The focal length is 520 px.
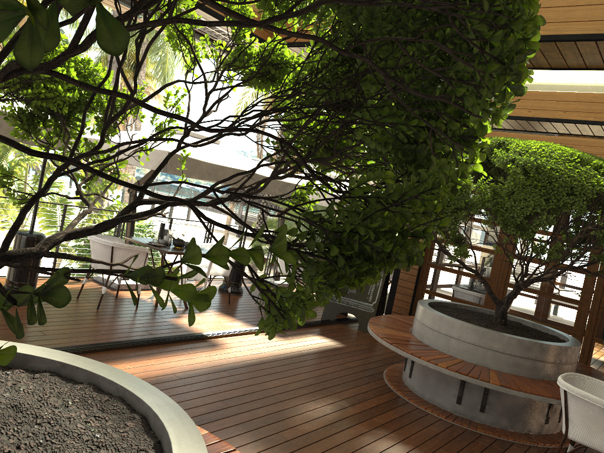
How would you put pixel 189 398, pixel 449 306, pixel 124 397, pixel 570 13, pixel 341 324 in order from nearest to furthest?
pixel 124 397 → pixel 570 13 → pixel 189 398 → pixel 449 306 → pixel 341 324

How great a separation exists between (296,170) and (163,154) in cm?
389

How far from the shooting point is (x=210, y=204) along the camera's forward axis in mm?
1759

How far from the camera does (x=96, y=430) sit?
1629 mm

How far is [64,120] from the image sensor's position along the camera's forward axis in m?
2.37

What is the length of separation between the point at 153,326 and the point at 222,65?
4.18 m

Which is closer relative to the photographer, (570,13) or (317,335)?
(570,13)

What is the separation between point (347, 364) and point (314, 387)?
3.35ft

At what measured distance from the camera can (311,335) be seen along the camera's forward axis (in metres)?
6.71

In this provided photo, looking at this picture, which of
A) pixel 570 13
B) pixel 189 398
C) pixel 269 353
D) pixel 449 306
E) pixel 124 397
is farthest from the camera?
pixel 449 306

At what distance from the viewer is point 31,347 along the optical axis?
82.9 inches

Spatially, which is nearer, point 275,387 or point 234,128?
point 234,128

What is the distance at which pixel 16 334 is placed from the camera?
371 mm

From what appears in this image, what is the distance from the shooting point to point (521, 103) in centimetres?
555

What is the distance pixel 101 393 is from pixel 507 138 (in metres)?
4.15

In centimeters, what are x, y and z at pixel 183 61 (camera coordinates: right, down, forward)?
(-666, -868, 2932)

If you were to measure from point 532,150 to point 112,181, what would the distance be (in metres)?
4.19

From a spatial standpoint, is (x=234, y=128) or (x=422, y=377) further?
(x=422, y=377)

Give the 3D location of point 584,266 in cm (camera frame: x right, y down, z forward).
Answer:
(263, 46, 486)

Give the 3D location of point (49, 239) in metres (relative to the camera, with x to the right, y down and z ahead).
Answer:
(-0.78, 0.07, 1.62)

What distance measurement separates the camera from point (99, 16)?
0.87 ft

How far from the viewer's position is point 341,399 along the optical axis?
15.2 feet

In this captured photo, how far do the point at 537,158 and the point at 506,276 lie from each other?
4254mm
